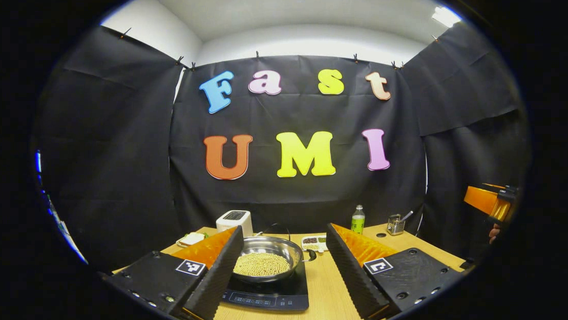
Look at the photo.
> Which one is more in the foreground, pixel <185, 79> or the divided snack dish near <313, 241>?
The divided snack dish near <313, 241>.
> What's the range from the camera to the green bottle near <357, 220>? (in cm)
57.7 cm.
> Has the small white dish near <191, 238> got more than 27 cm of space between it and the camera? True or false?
True.
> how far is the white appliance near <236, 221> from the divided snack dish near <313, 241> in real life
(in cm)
33.1 cm.
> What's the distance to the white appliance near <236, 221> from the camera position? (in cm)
57.9 cm.
